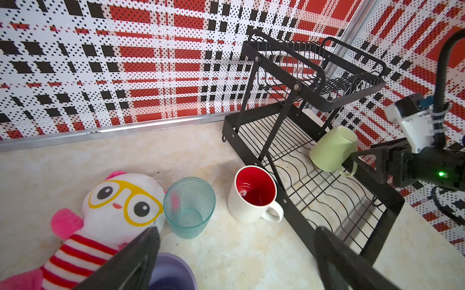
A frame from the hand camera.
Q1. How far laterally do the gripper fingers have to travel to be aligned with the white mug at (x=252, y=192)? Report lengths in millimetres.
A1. right by 41 millimetres

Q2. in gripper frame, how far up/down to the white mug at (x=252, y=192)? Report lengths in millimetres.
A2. down by 174 millimetres

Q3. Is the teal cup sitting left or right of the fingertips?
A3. left

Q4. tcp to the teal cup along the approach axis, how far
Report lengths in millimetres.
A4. roughly 173 millimetres

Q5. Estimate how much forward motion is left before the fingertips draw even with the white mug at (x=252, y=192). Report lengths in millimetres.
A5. roughly 222 millimetres

